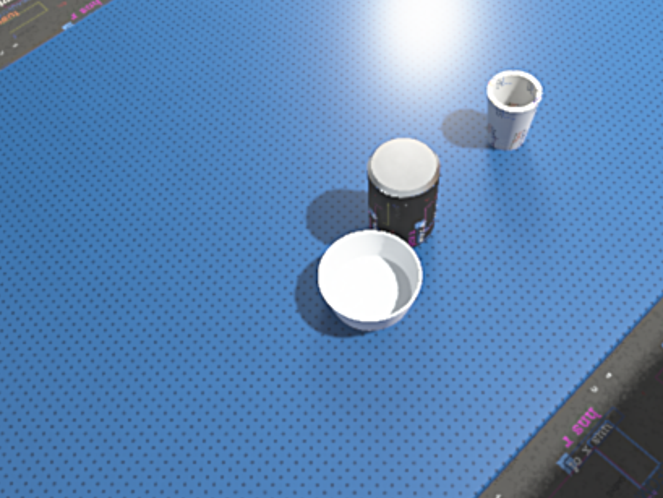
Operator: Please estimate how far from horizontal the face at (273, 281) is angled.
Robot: 0 degrees.
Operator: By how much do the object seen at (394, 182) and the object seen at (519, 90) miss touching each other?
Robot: 11 cm.
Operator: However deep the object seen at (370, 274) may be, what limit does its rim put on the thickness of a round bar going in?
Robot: 10 cm.
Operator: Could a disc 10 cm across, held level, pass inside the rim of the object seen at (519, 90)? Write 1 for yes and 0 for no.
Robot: 0
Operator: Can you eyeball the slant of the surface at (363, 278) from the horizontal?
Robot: 0 degrees.
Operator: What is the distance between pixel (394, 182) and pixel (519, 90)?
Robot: 23 cm.
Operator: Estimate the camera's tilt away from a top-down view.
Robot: 31 degrees.
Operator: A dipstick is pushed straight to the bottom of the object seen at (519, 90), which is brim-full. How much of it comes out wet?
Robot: 7 cm.
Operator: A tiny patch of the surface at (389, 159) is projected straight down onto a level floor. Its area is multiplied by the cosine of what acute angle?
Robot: 0 degrees.
